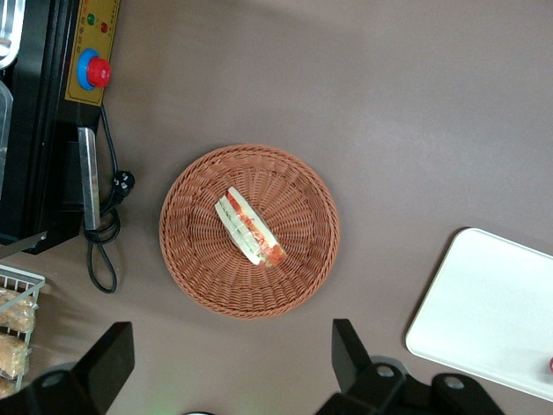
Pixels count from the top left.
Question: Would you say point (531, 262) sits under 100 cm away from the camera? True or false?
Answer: true

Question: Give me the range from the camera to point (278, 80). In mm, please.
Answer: approximately 564 mm

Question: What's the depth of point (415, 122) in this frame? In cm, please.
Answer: approximately 57.4 cm

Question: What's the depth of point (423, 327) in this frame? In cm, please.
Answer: approximately 64.1 cm

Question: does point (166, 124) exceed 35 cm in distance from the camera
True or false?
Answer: true

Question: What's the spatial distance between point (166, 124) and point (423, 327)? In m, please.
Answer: approximately 0.595 m

